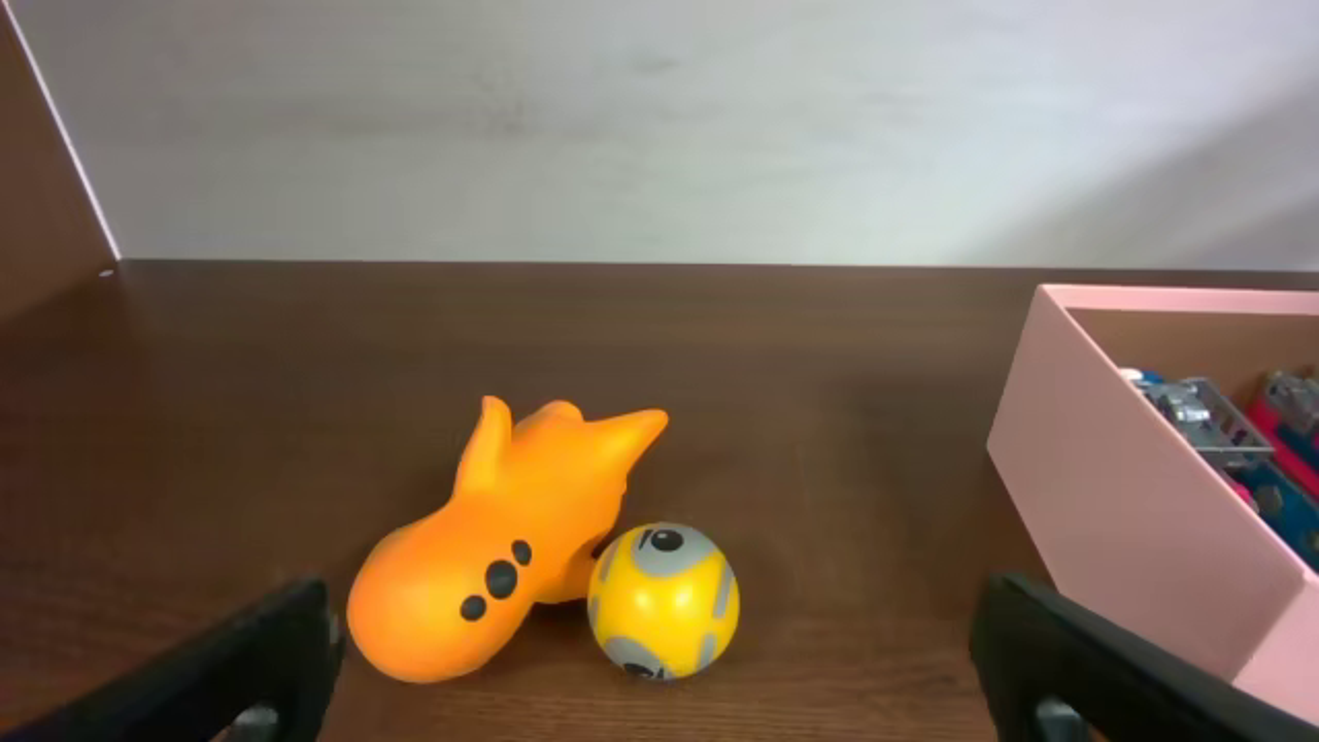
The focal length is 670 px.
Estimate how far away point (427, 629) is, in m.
0.230
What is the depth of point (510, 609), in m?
0.247
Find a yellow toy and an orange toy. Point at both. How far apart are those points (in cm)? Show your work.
Yellow toy: pixel (662, 596), depth ≈ 24.0 cm
Orange toy: pixel (491, 557), depth ≈ 24.5 cm
Difference across the image ≈ 6.4 cm
Depth difference = 24.5 − 24.0 = 0.5 cm
Distance = √(difference across the image² + depth difference²) = √(6.4² + 0.5²) = 6.4 cm
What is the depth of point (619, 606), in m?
0.244
